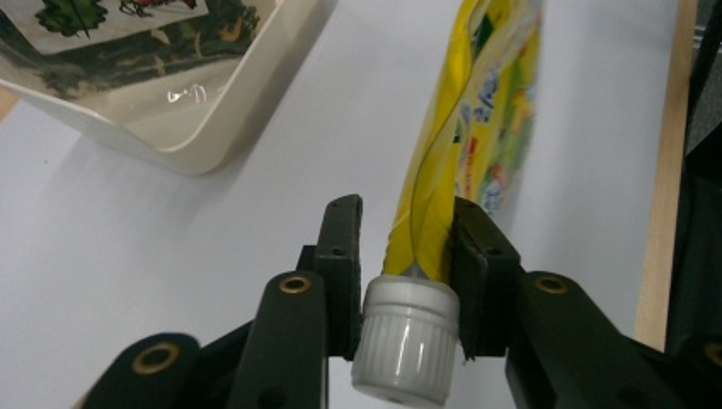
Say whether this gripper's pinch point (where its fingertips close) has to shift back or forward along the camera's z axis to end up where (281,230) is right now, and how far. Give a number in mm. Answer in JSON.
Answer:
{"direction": "forward", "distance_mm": 143}

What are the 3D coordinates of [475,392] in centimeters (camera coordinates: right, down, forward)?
(6.6, 10.9, 21.2)

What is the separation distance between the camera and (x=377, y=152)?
272mm

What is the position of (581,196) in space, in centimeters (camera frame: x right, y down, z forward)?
(14.8, -0.5, 24.8)

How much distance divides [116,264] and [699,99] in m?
0.44

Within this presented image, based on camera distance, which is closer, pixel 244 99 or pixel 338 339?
pixel 338 339

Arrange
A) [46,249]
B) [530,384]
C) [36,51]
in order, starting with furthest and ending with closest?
[46,249]
[36,51]
[530,384]

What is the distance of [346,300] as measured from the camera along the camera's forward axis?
0.256 ft

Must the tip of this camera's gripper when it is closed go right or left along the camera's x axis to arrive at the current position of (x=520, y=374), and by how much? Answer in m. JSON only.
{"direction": "right", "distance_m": 0.021}

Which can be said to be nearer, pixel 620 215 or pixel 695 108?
pixel 620 215

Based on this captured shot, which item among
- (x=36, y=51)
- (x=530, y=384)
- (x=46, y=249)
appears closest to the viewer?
(x=530, y=384)

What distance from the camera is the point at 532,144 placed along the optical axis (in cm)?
26.4

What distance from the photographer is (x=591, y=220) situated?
0.24m

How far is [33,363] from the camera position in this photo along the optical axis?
0.24 metres

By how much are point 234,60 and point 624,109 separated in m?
0.29

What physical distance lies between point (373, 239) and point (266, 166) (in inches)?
3.85

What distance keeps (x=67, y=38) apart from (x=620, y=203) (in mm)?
361

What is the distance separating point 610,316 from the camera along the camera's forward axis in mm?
221

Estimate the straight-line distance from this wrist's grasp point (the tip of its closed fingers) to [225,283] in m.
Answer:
0.17

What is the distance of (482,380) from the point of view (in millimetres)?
214

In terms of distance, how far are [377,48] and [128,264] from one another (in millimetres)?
250

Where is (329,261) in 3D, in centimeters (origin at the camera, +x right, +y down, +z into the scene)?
(-0.7, 1.2, 7.7)

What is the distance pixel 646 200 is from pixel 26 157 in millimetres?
462

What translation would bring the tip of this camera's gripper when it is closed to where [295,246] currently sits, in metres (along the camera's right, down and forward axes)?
(-0.055, 0.021, 0.138)

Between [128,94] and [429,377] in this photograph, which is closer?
[429,377]

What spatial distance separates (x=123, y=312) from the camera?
0.803 feet

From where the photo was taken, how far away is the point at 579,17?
29.9cm
